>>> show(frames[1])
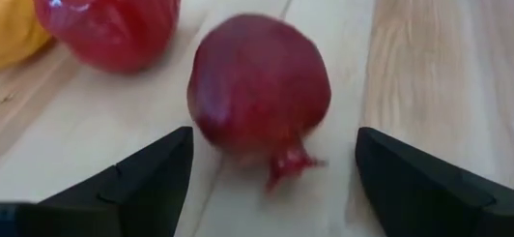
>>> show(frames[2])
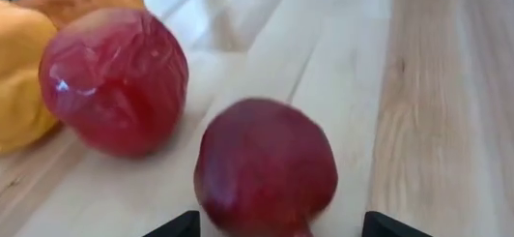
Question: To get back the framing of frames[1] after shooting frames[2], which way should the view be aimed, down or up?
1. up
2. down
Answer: 2.

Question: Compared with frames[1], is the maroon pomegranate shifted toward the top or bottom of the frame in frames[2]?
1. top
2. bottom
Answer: 2.

